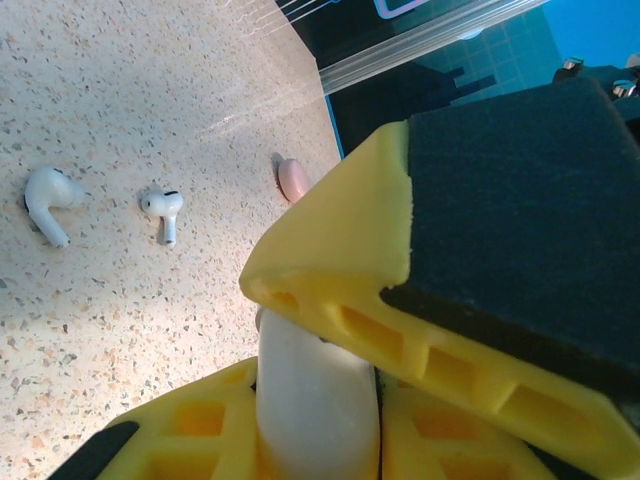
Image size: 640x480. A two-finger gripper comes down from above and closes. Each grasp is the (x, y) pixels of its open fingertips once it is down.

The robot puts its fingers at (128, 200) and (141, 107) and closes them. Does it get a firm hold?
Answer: No

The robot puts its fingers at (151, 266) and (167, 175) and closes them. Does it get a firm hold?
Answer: Yes

